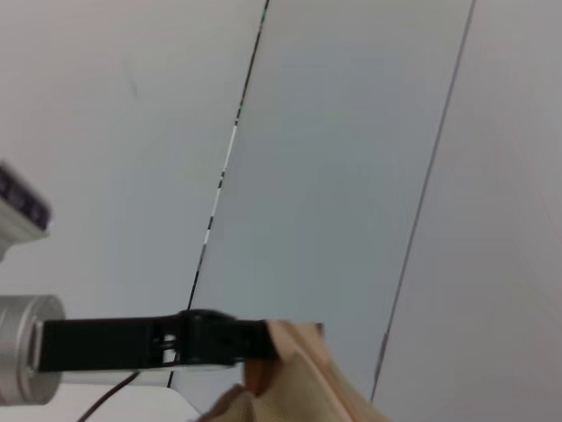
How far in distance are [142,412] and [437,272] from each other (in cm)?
45.4

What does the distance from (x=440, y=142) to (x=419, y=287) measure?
0.146m

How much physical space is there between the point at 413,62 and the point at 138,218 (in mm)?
446

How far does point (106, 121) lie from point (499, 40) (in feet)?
1.669

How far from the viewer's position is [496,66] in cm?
51.5

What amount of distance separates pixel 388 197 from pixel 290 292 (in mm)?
182

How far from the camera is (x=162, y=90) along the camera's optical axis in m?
0.796

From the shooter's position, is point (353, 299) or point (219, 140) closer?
point (353, 299)

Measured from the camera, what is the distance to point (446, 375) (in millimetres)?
489

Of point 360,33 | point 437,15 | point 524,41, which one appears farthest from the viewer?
point 360,33

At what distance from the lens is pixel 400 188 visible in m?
0.573

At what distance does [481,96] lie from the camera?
0.522m

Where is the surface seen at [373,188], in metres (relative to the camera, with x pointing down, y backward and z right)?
(-0.026, -0.604, 0.102)

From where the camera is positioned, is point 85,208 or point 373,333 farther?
point 85,208

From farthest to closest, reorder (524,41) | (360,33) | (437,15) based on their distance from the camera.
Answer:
(360,33) → (437,15) → (524,41)

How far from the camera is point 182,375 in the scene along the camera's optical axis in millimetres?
833

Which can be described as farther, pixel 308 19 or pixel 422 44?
pixel 308 19

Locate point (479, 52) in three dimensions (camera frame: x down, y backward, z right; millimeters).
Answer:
(-154, -534, 193)

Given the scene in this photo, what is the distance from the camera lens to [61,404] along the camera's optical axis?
0.723 meters

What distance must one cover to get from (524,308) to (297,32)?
0.504 m

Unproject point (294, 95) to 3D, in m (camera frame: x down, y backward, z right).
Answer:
(-0.161, -0.756, 0.019)

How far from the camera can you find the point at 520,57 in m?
0.498

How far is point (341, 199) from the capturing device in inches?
25.16
